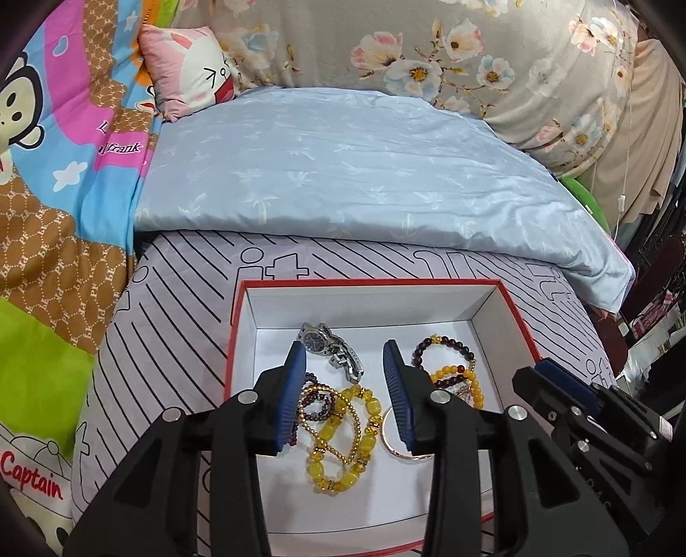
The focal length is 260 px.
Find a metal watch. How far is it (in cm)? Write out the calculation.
Pixel: (317, 339)
Edges: (301, 327), (363, 372)
Size in the image = √((363 − 301)² + (372 − 327)²) = 77 px
True size ≈ 6.3 cm
Distance from the camera = focal length × true size / size in the image = 260 × 6.3 / 77 = 21.3 cm
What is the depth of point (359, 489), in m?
0.146
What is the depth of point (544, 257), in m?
0.356
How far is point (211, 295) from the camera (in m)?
0.241
